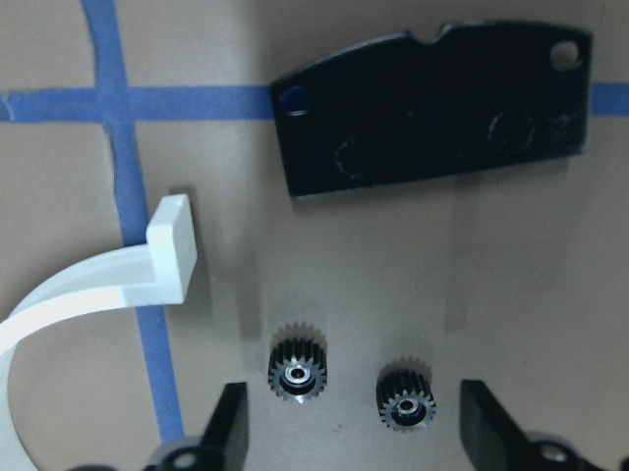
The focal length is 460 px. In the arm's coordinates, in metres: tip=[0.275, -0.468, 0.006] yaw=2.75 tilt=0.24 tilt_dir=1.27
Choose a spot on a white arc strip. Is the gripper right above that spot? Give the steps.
White arc strip: pixel (88, 286)
Spot straight below the gripper: (348, 368)
Error right in the picture: about -0.081 m
Error up in the picture: about 0.050 m
Picture right, in the arm's axes = (cos(yaw), sin(yaw)) = (cos(2.75), sin(2.75)) = (-0.924, 0.382)
Picture up, in the arm's axes = (-sin(yaw), cos(yaw)) = (-0.382, -0.924)
Move = error right * picture right + error up * picture up = -0.081 * (-0.924, 0.382) + 0.050 * (-0.382, -0.924) = (0.056, -0.077) m
New position = tip + move = (0.275, -0.468) + (0.056, -0.077) = (0.331, -0.545) m
Length of the move = sqrt(0.056^2 + (-0.077)^2) = 0.095 m
Lined up (within 0.02 m)? 0.095 >= 0.02, so no
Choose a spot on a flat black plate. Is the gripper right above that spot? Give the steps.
Flat black plate: pixel (432, 109)
Spot straight below the gripper: (348, 368)
Error right in the picture: about 0.022 m
Error up in the picture: about 0.098 m
Picture right, in the arm's axes = (cos(yaw), sin(yaw)) = (cos(2.75), sin(2.75)) = (-0.924, 0.382)
Picture up, in the arm's axes = (-sin(yaw), cos(yaw)) = (-0.382, -0.924)
Move = error right * picture right + error up * picture up = 0.022 * (-0.924, 0.382) + 0.098 * (-0.382, -0.924) = (-0.058, -0.082) m
New position = tip + move = (0.275, -0.468) + (-0.058, -0.082) = (0.217, -0.550) m
Length of the move = sqrt((-0.058)^2 + (-0.082)^2) = 0.100 m
Lined up (within 0.02 m)? 0.100 >= 0.02, so no
